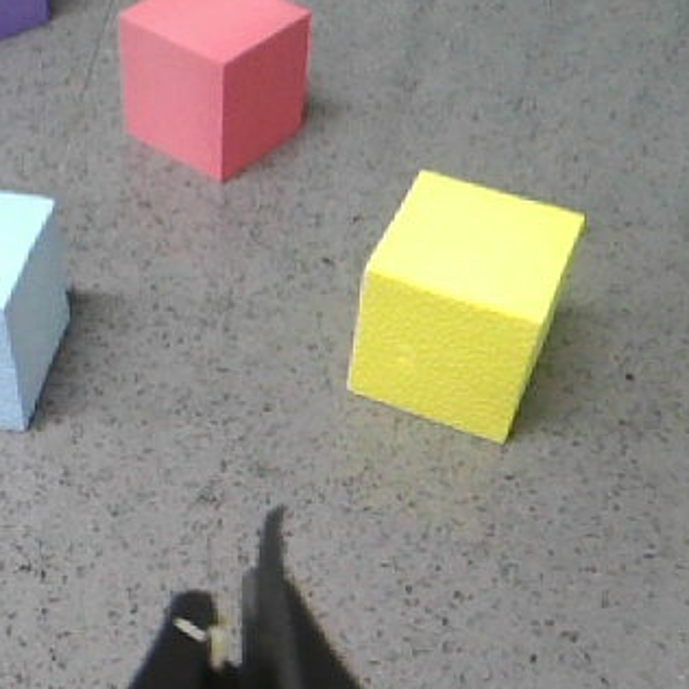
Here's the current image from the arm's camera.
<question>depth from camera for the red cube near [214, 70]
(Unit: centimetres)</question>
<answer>44.8</answer>
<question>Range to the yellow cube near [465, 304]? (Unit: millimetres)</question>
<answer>346</answer>
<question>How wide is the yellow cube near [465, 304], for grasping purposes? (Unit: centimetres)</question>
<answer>6.1</answer>
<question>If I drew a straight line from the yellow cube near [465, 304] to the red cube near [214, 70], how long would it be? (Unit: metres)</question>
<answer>0.167</answer>
